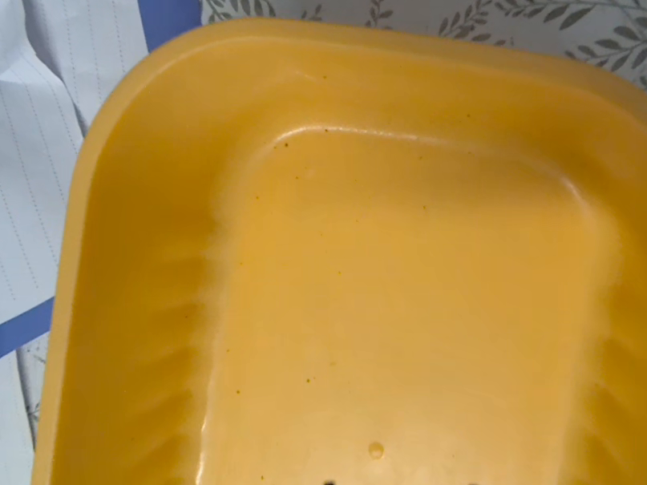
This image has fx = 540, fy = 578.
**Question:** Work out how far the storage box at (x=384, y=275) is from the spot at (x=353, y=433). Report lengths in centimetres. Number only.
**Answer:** 5.3

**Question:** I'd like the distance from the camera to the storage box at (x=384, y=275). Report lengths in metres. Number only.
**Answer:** 0.188

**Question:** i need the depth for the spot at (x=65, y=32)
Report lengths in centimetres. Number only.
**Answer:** 22.2

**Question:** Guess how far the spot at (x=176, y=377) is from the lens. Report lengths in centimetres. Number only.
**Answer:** 19.7

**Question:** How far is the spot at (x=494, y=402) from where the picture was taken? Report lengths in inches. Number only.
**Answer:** 7.1

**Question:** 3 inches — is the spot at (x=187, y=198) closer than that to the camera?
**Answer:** No

